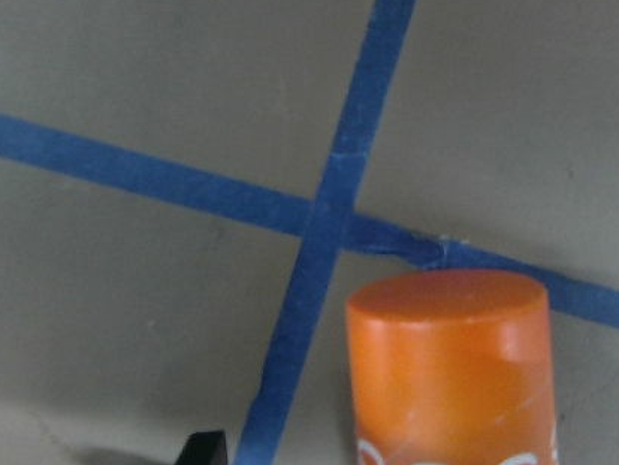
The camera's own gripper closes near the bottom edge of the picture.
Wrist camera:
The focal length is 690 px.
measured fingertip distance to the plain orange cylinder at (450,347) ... 0.034m
